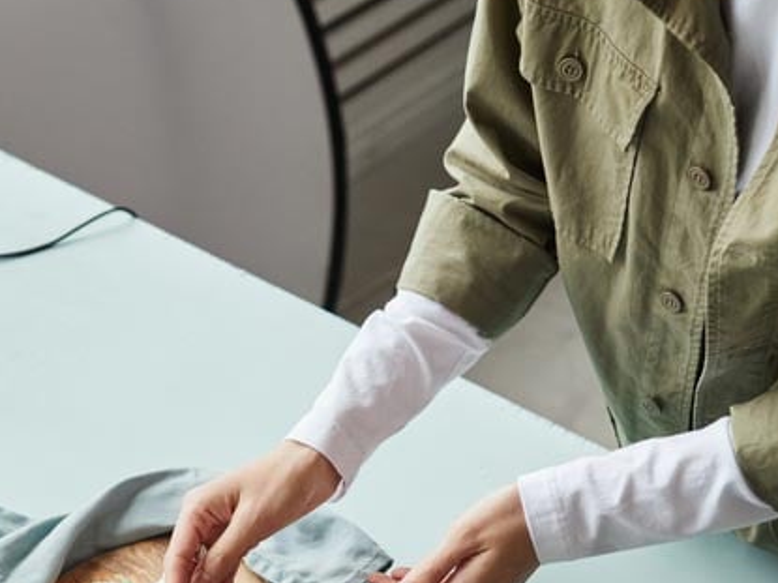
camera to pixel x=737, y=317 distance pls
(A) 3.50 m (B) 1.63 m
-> B
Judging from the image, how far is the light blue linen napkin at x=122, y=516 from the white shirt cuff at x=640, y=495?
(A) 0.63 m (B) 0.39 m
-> B
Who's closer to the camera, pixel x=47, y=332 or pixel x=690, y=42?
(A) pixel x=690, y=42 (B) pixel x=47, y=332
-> A
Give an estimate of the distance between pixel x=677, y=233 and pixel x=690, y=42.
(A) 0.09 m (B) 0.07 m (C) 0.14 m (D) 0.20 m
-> C
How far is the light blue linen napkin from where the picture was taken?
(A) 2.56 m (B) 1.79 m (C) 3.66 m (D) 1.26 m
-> B
